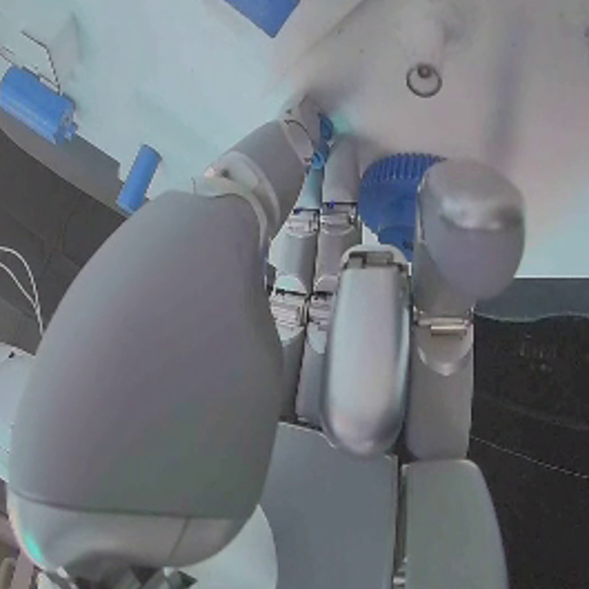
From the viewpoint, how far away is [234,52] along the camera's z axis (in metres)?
0.092

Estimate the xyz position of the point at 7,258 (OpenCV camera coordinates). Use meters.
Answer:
(-1.124, -0.076, 0.837)

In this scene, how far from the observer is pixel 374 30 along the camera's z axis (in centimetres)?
7.1

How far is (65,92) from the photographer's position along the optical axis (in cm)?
16.7

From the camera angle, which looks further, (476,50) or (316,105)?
(316,105)

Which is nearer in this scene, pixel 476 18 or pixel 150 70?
pixel 476 18

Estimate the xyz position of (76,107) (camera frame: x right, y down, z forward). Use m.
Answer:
(-0.181, -0.124, 0.188)

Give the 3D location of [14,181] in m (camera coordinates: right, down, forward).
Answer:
(-1.137, -0.344, 0.842)

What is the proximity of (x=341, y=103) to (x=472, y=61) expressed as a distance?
48 mm

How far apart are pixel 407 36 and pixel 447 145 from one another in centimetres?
4.1

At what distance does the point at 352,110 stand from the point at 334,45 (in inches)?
0.99

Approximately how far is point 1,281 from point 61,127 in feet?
3.900

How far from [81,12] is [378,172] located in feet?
0.496

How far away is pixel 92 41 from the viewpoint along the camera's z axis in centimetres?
10.9

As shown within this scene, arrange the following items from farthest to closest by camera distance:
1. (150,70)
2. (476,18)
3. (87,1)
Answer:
1. (150,70)
2. (87,1)
3. (476,18)

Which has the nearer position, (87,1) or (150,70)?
(87,1)

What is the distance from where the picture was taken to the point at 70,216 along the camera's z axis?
99.6 centimetres

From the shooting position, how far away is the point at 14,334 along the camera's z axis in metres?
0.909

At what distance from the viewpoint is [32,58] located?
104mm

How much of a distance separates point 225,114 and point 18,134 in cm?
66.9

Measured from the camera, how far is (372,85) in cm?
8.9

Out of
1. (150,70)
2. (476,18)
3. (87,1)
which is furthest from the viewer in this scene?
(150,70)

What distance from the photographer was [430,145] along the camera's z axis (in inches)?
4.05
